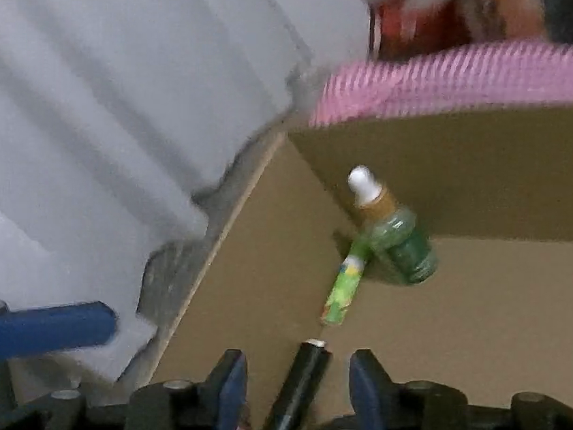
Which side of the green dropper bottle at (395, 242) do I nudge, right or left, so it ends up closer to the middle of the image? Right.
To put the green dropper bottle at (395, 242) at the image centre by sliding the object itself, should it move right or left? Left.
